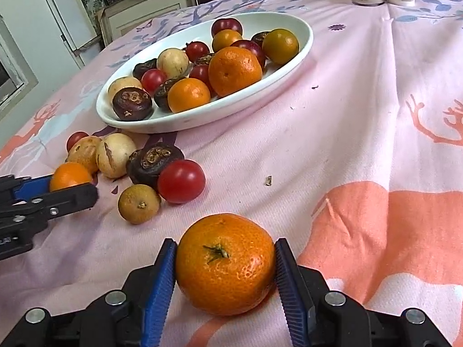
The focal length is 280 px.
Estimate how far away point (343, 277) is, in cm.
11.6
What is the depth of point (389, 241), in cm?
11.9
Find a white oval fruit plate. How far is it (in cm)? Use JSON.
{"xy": [163, 121], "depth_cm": 20.9}
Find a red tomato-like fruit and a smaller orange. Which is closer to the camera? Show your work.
Red tomato-like fruit: at (180, 182), depth ≈ 17.4 cm
Smaller orange: at (191, 93), depth ≈ 22.6 cm
Compare the depths: 17.4 < 22.6
Closer to the camera: red tomato-like fruit
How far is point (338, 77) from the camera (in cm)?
23.7
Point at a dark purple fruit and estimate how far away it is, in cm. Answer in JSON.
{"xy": [130, 103], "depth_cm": 26.0}
